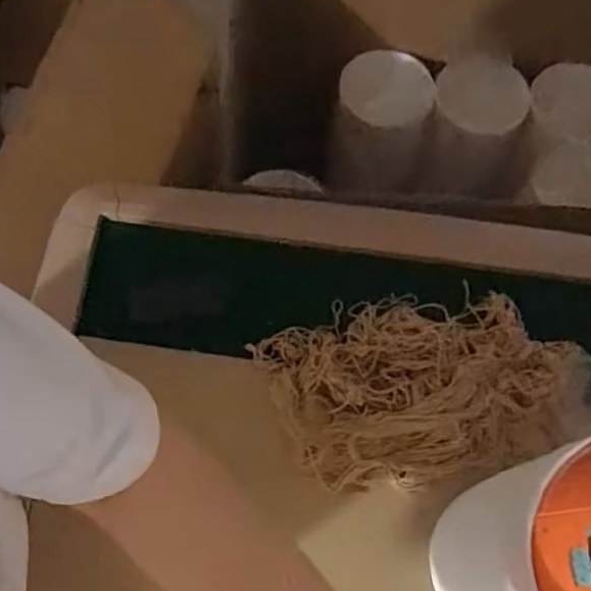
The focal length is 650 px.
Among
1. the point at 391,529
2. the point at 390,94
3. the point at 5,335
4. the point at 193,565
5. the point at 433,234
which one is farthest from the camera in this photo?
the point at 390,94

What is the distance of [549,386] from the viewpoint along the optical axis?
61.7cm

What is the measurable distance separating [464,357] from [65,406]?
1.427 ft

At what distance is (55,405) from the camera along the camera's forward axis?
0.291 metres

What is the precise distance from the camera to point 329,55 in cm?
124.4

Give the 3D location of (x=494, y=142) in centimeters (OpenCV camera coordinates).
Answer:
(34.3, -25.8, 120.9)

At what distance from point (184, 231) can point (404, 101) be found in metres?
0.616

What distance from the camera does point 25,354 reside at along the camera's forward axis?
0.945 ft

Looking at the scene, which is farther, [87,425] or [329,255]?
[329,255]

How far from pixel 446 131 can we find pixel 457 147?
0.034m

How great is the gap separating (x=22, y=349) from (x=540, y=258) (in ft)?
1.876

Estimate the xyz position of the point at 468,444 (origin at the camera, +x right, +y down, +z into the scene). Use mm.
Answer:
(159, 139, 598)

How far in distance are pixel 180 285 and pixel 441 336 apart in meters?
0.286

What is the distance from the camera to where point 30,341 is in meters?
0.294

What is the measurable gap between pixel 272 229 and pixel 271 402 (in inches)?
7.88

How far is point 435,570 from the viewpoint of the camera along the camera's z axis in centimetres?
56.1

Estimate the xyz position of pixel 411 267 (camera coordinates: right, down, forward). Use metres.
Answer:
(0.121, -0.025, 0.705)

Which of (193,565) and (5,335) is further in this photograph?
(193,565)

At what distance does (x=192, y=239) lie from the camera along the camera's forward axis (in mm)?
729

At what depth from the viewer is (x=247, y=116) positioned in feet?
4.361

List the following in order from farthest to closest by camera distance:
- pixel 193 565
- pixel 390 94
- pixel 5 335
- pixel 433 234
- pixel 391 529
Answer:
pixel 390 94
pixel 433 234
pixel 391 529
pixel 193 565
pixel 5 335

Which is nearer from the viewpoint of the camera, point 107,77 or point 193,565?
point 193,565

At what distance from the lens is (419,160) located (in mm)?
1221
